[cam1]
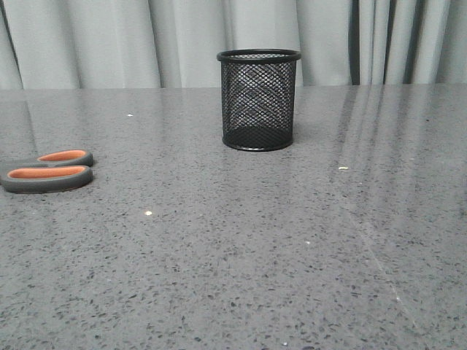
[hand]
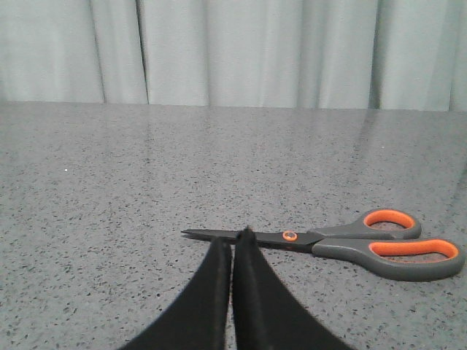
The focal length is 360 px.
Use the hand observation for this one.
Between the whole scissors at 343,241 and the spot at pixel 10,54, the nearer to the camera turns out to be the whole scissors at 343,241.
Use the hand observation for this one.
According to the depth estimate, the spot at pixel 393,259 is 264 millimetres from the camera.
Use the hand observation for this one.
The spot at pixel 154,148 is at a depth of 449 millimetres.
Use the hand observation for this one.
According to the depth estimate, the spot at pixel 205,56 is 610 millimetres from the camera.
